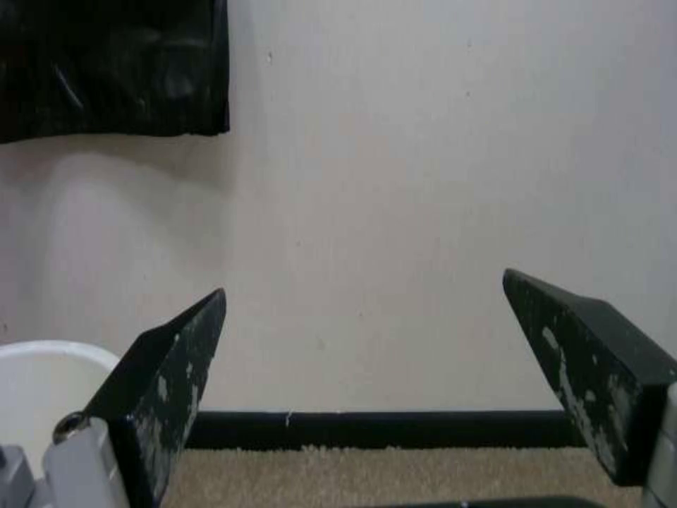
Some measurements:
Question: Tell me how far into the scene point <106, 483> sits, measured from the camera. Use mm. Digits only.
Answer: 66

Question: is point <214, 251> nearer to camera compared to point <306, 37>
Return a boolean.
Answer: False

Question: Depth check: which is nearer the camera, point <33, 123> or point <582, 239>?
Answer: point <33, 123>

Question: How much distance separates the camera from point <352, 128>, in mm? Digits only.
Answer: 425

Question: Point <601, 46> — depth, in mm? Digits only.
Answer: 400

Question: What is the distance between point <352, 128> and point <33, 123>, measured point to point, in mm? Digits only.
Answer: 360

